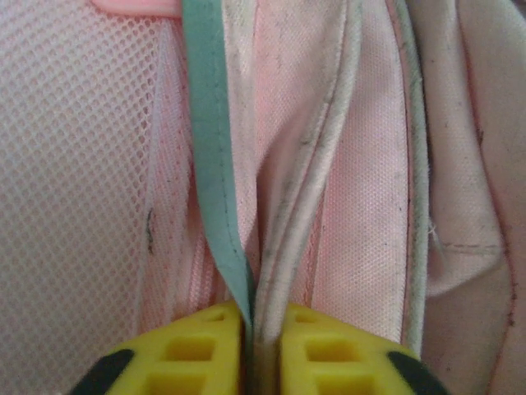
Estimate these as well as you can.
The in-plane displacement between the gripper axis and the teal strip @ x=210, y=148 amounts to 1.1 centimetres to the left and 5.1 centimetres up.
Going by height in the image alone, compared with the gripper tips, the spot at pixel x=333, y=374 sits lower.
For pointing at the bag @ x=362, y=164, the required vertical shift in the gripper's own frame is up.
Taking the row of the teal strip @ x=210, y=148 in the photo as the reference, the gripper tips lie below it.
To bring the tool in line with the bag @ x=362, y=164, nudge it right.
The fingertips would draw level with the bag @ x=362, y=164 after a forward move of 1.3 centimetres.
